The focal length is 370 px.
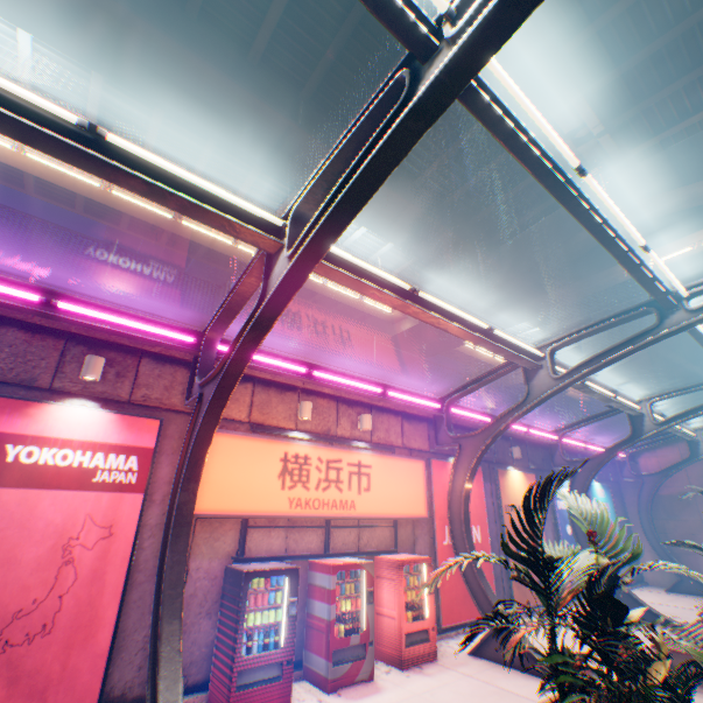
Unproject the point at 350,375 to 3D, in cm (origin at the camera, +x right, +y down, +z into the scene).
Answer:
(-2, 61, 935)

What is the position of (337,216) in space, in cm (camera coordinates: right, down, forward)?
(-15, -151, 418)

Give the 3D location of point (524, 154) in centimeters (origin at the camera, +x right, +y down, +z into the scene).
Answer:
(198, -226, 426)

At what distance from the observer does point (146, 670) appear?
609cm

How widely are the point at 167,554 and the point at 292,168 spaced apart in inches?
467

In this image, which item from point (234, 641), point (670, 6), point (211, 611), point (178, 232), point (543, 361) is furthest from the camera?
point (178, 232)

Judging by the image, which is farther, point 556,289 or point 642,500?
point 642,500

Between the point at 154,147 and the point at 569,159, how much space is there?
1440 cm

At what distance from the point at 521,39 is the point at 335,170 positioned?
27.4m

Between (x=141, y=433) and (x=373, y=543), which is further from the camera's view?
(x=373, y=543)

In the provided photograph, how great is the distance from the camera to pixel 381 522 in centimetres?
983

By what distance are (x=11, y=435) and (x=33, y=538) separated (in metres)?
1.60

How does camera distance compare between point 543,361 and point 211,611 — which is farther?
point 543,361

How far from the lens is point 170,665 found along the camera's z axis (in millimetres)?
4717

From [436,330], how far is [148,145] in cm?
1627

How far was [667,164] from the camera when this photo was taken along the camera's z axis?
43.3 ft

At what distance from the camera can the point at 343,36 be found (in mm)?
10514

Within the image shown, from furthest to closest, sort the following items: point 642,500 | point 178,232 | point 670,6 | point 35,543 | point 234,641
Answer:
point 642,500 > point 178,232 > point 670,6 > point 234,641 > point 35,543

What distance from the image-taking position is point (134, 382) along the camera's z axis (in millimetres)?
7273

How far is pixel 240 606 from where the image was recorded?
20.5ft

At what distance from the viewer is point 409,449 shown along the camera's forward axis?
37.1 feet

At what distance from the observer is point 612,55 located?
11118mm

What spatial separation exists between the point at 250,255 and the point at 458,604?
1551cm
